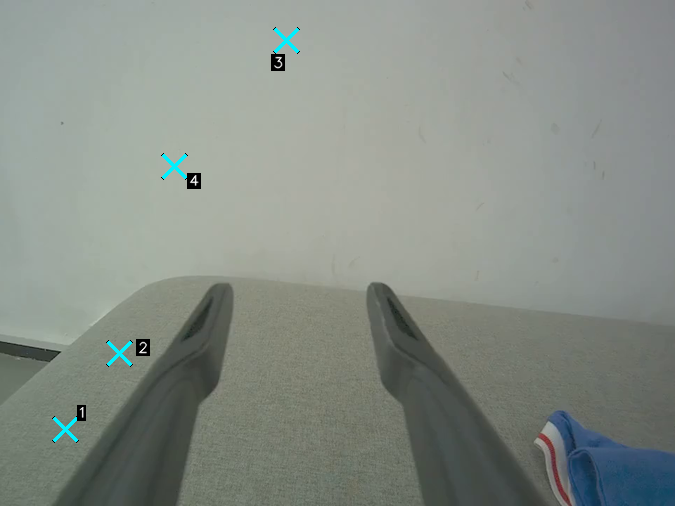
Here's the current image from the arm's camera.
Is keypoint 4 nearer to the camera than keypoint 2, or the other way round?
Keypoint 2.
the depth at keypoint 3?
Roughly 556 millimeters.
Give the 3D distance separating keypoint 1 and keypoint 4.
Roughly 499 millimeters.
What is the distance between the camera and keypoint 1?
Roughly 251 millimeters.
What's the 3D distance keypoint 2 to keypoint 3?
Roughly 518 millimeters.
